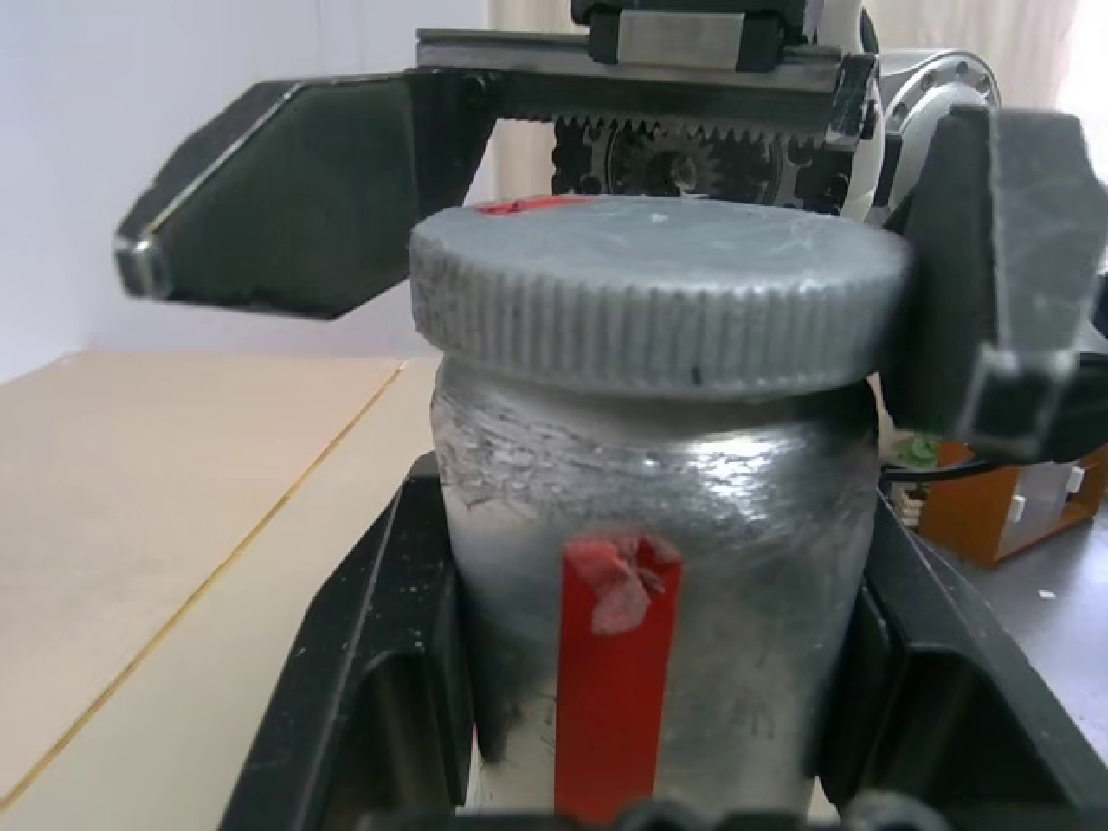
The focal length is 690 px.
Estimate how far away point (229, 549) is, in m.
0.409
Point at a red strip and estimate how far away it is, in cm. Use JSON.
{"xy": [613, 734], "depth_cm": 6.1}
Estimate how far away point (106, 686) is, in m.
0.310
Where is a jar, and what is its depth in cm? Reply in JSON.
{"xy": [655, 423], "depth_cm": 5.4}
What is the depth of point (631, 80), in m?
0.103
